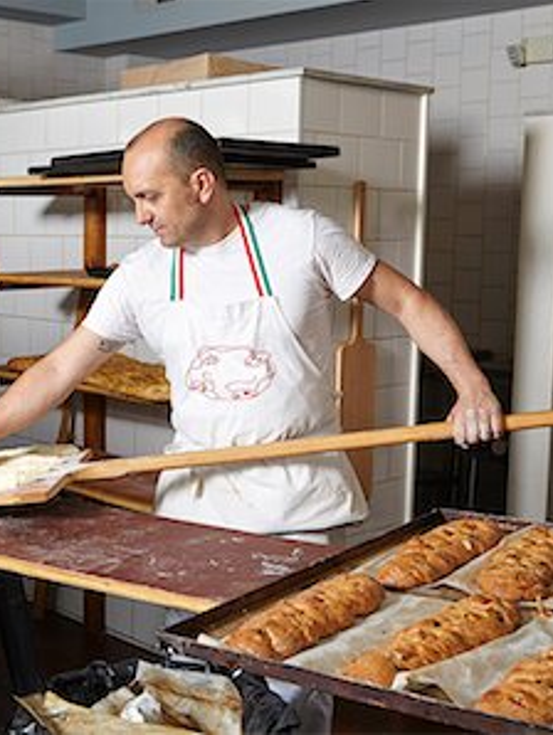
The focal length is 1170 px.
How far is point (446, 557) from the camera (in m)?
2.03
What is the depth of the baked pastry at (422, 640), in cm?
166.5
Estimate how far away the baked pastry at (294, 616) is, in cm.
170.5
